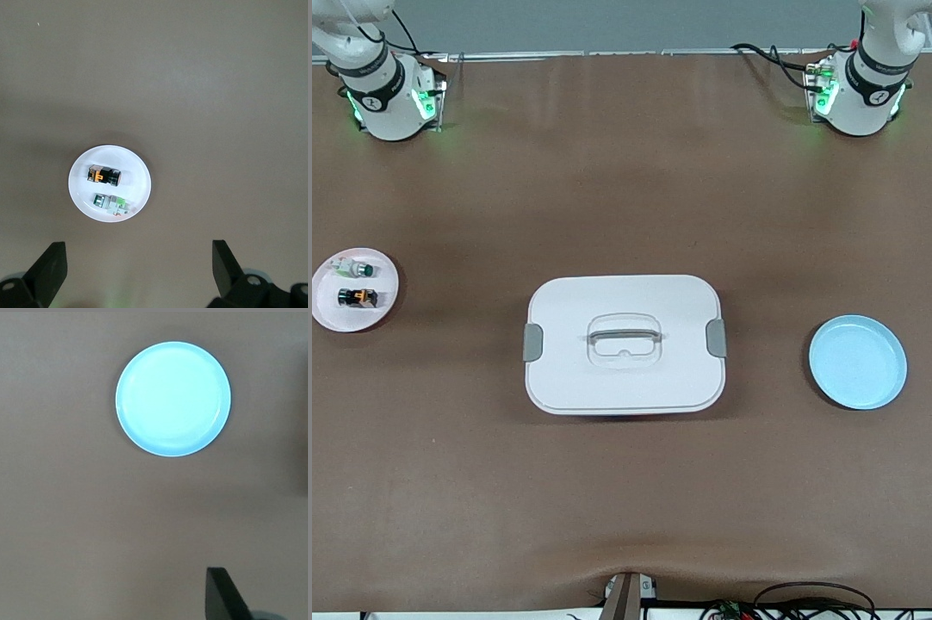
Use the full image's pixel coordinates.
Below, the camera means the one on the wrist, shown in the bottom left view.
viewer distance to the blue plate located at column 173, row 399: 61.3 cm
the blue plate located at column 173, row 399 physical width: 18.7 cm
